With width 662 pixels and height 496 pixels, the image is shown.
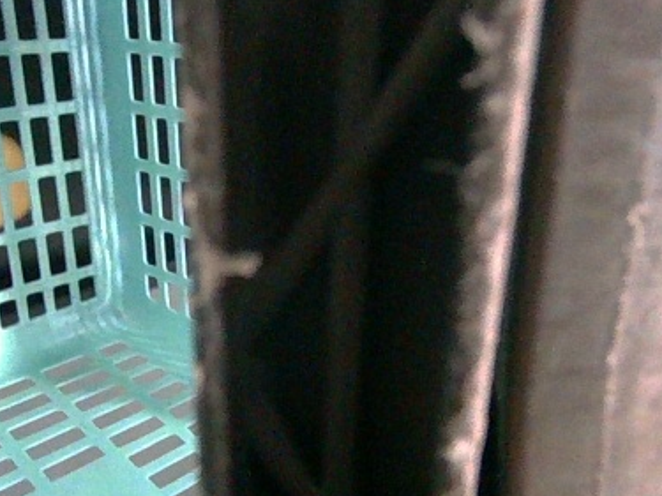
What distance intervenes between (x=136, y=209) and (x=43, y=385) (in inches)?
3.80

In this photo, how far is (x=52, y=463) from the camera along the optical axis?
0.282 m

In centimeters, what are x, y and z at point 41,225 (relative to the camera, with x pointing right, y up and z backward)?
(-13.9, 1.1, -34.0)

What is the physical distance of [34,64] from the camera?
33.0cm

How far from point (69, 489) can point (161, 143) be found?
15.4 cm

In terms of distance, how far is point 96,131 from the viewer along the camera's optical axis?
1.123 ft

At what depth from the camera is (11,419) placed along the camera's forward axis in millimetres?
309

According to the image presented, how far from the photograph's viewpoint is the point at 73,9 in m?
0.334

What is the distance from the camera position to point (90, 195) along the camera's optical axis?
0.352m

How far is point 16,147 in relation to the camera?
32.0 cm

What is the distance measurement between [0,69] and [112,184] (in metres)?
0.071

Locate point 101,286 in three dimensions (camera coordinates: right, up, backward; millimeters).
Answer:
(-121, -21, -372)

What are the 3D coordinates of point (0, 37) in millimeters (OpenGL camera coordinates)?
(-145, 92, -314)

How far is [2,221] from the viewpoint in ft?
1.058

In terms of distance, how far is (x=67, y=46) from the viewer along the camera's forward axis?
33.6 cm
